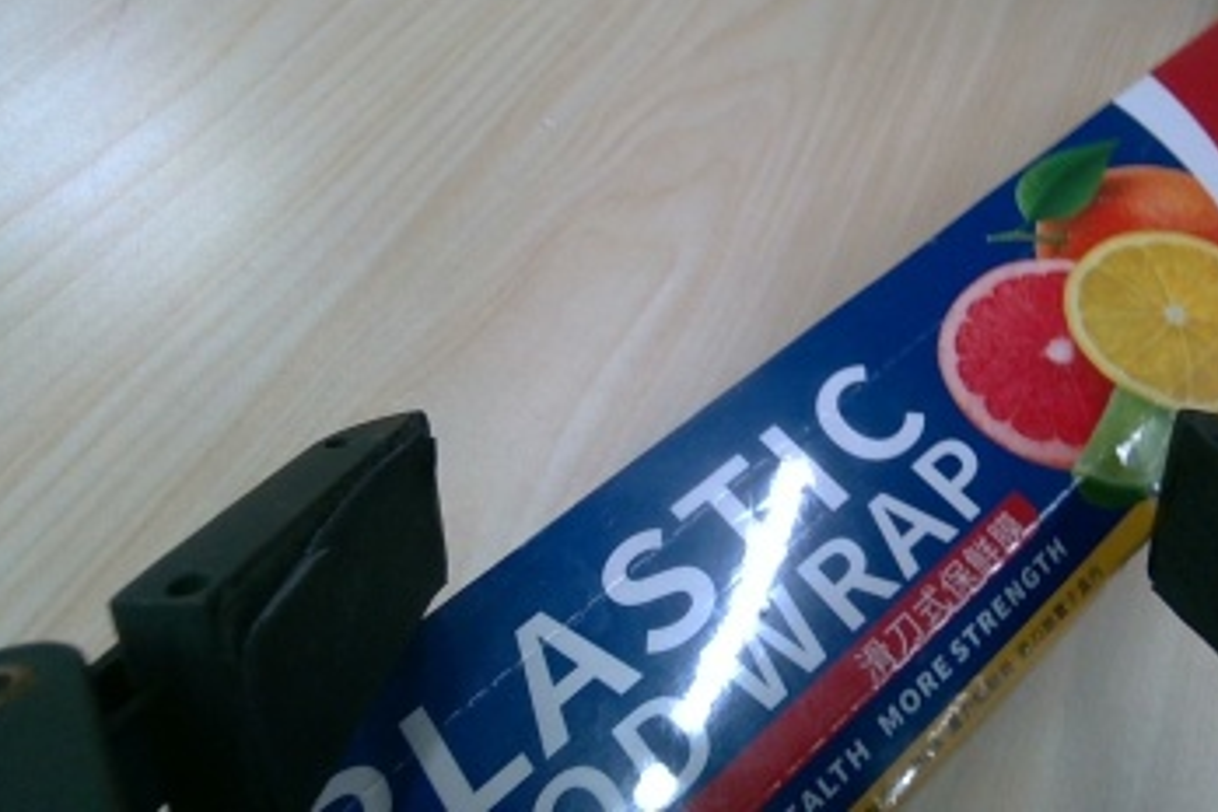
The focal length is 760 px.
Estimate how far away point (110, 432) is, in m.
0.147
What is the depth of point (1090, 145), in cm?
11.3
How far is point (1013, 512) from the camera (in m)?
0.085
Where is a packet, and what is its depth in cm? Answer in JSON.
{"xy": [775, 614], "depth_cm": 8.2}
